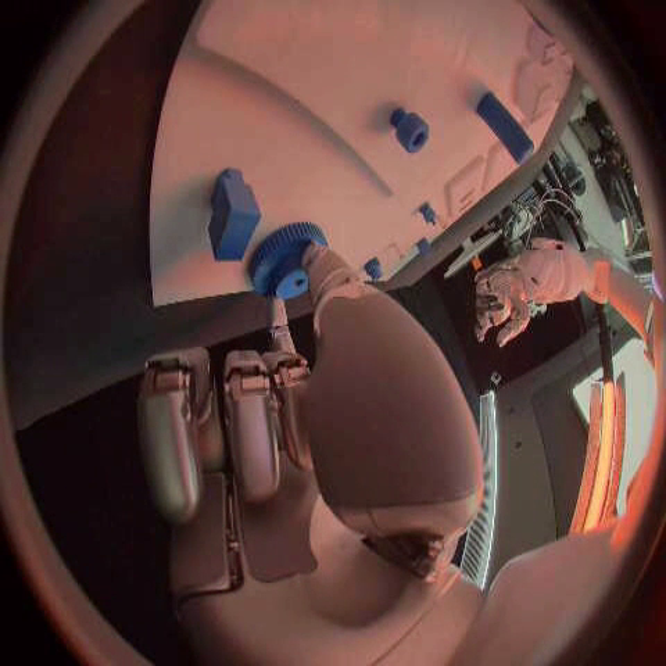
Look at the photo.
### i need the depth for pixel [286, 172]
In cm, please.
~7.6 cm

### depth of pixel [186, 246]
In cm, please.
~7.7 cm

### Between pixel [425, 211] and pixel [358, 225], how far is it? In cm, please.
~8.8 cm

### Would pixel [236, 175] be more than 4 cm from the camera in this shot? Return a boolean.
true

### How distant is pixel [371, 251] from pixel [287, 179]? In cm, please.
~15.1 cm

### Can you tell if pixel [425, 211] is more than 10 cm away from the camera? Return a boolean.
true

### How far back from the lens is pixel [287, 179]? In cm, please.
~8.0 cm

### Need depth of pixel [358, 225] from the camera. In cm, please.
~15.0 cm

